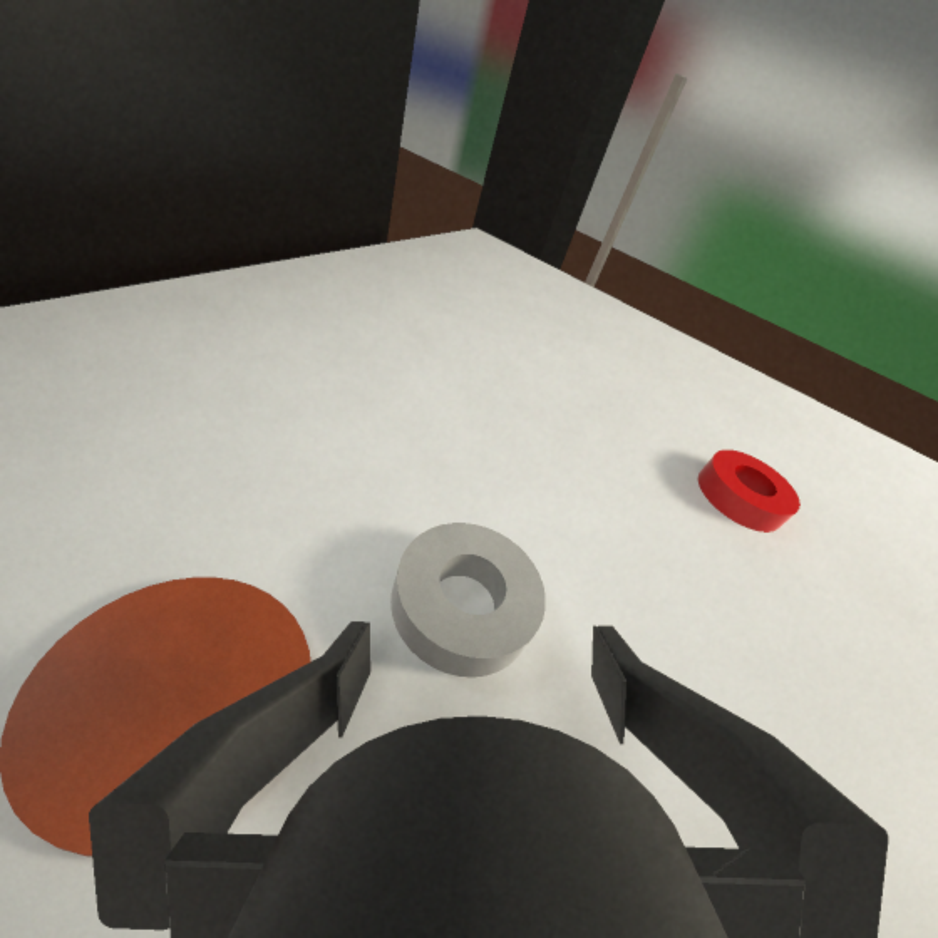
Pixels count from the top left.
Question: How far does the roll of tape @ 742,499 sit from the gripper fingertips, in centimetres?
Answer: 25.2 centimetres.

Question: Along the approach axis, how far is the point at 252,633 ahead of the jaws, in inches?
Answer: 1.1 inches.

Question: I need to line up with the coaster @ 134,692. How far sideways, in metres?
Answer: Left: 0.122 metres.

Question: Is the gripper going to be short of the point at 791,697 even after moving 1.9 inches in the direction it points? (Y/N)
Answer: Y.

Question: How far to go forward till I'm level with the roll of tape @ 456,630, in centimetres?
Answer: 3.8 centimetres.

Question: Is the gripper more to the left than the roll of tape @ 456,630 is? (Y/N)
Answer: N.

